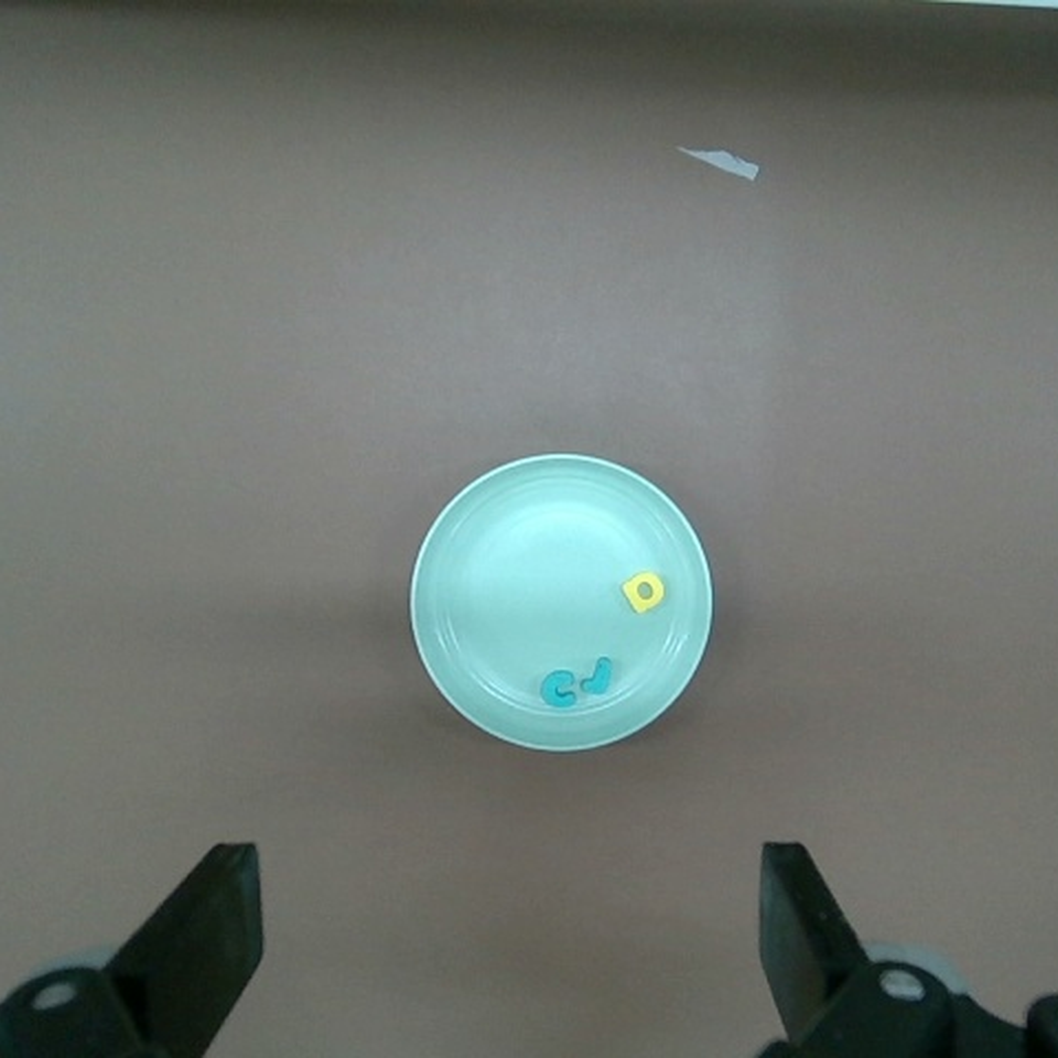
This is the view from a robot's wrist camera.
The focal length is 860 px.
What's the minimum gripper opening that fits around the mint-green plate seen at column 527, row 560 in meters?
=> 0.197 m
